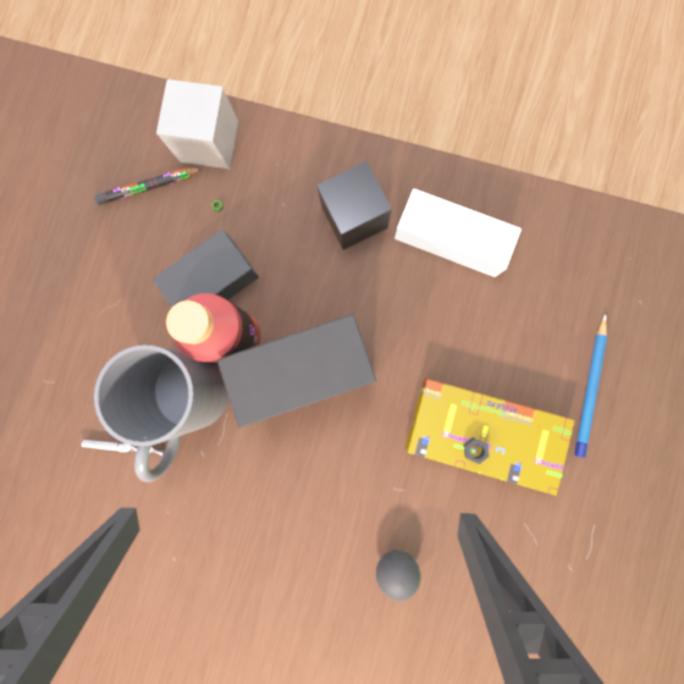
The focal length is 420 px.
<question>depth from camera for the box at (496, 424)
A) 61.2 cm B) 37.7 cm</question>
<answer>B</answer>
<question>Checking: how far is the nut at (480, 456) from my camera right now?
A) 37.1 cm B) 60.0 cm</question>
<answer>A</answer>
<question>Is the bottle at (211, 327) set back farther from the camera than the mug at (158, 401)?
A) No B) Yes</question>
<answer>A</answer>
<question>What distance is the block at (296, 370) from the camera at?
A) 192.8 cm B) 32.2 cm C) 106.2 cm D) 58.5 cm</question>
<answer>B</answer>
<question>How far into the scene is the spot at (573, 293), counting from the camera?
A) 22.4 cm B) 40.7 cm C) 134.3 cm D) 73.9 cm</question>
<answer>B</answer>
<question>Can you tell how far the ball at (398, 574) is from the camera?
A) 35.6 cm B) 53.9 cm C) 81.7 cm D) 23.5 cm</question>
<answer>A</answer>
